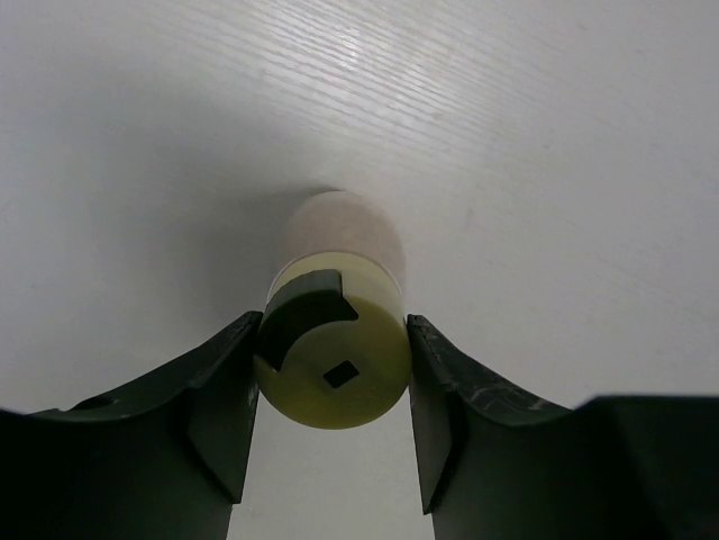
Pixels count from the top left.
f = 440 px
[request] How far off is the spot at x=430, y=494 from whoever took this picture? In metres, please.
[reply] I'd estimate 0.102m.
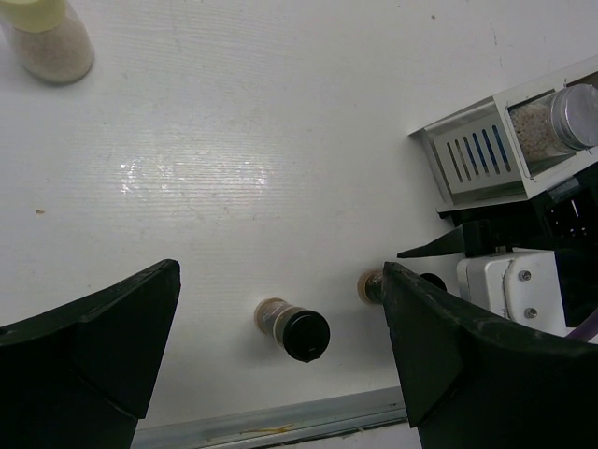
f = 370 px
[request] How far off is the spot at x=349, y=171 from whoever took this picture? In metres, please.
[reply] I'd estimate 0.438m.
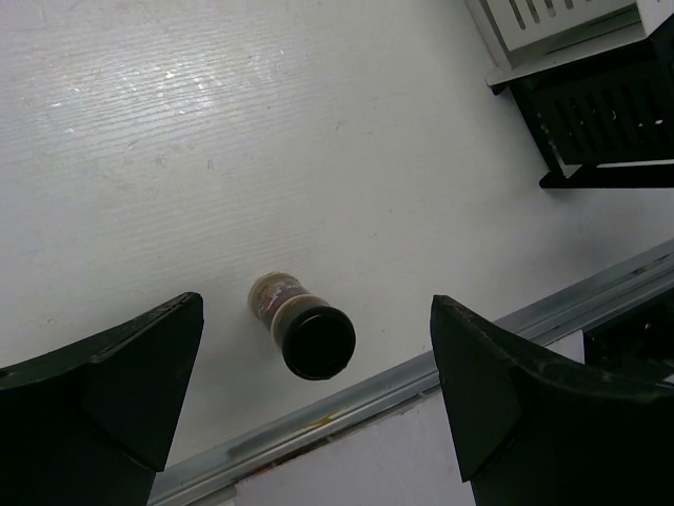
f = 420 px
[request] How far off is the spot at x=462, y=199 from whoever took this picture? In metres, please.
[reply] I'd estimate 0.360m.
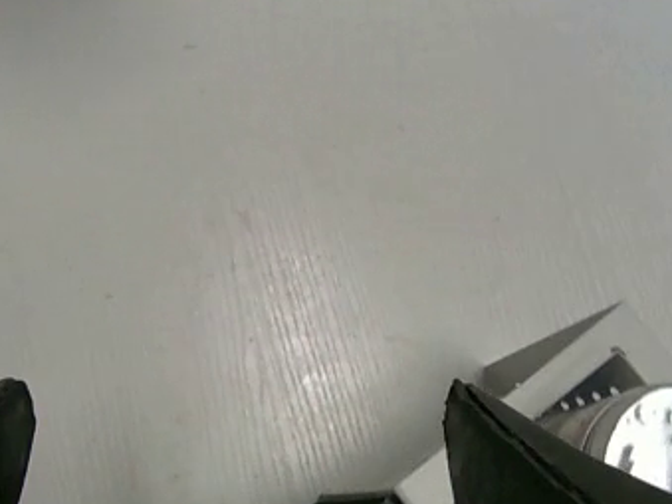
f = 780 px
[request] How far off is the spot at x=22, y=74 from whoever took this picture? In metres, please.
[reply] I'd estimate 0.397m.
